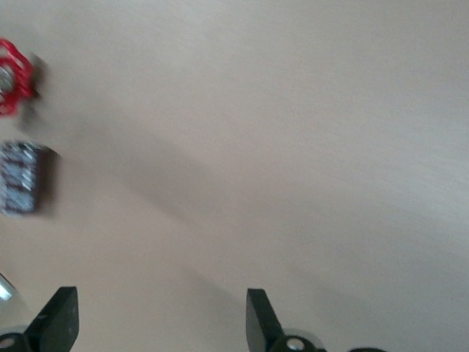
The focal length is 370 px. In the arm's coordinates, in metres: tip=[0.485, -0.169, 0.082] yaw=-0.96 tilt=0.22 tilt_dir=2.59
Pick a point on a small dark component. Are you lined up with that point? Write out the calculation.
Small dark component: pixel (22, 159)
Where the gripper would land: (195, 243)
Gap right in the picture ≈ -0.112 m
Gap up in the picture ≈ 0.060 m
Picture right, in the arm's axes = (cos(yaw), sin(yaw)) = (cos(-0.96), sin(-0.96)) = (0.574, -0.819)
Picture up, in the arm's axes = (-sin(yaw), cos(yaw)) = (0.819, 0.574)
Move = gap right · picture right + gap up · picture up = -0.112 · (0.574, -0.819) + 0.060 · (0.819, 0.574) = (-0.015, 0.126) m
Goal = tip + move = (0.485, -0.169) + (-0.015, 0.126) = (0.470, -0.043) m
Distance to move = √((-0.015)² + 0.126²) = 0.127 m
Lined up (within 0.02 m)? 0.127 ≥ 0.02, so no
